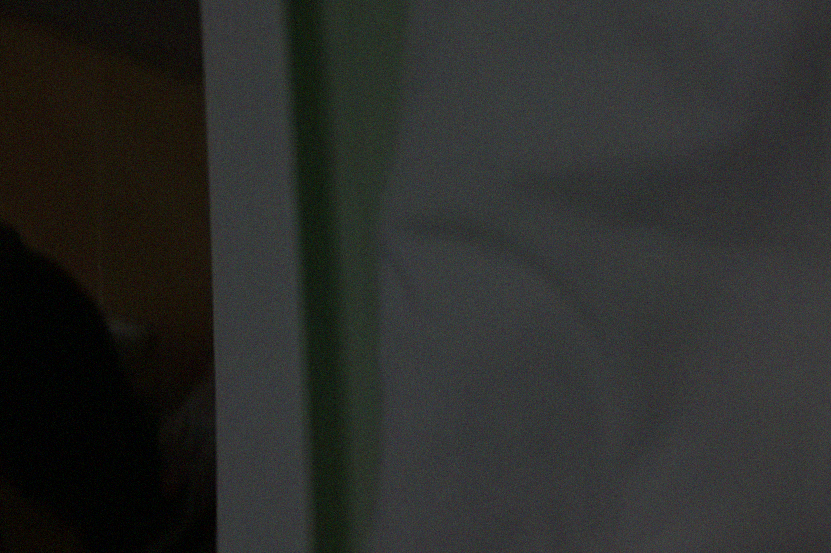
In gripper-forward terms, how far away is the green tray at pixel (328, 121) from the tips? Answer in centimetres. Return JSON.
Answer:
{"result_cm": 19.5}
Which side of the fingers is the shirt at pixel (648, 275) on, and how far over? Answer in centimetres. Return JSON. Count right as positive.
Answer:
{"right_cm": 5.4}
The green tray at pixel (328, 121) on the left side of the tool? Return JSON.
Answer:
{"result": true}
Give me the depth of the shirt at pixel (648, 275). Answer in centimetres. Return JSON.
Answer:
{"result_cm": 23.9}
